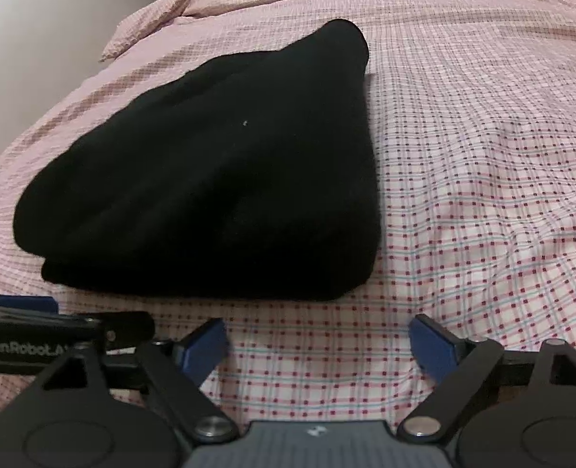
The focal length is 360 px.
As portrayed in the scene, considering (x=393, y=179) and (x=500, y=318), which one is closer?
(x=500, y=318)

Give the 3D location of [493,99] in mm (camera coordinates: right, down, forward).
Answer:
(148, -100, 216)

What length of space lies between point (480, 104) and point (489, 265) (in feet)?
0.459

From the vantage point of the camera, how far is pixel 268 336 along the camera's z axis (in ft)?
0.475

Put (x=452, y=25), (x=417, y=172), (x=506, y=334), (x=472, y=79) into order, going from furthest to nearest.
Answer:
(x=452, y=25) → (x=472, y=79) → (x=417, y=172) → (x=506, y=334)

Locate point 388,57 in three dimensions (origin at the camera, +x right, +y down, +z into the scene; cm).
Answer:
(9.7, -17.7, 31.5)

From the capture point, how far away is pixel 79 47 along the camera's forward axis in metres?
1.819

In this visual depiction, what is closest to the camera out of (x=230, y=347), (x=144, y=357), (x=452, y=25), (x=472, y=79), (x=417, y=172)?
(x=144, y=357)

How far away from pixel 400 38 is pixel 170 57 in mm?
359

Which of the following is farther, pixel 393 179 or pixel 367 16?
pixel 367 16

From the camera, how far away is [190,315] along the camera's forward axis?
0.516 ft

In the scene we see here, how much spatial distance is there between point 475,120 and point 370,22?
1.023ft

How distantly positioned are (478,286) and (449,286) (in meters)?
0.013

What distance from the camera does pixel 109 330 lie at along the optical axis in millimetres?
121

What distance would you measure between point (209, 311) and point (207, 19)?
98.3 centimetres

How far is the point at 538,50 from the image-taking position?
27.9 cm

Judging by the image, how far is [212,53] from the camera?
19.22 inches

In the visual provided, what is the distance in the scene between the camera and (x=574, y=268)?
0.119 metres

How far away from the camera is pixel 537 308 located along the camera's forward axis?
11.7cm

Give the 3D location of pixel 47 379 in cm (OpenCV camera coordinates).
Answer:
(-5.9, 3.4, 6.7)

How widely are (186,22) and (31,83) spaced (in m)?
1.313

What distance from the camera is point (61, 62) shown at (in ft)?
5.569

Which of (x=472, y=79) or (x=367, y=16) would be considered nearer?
(x=472, y=79)
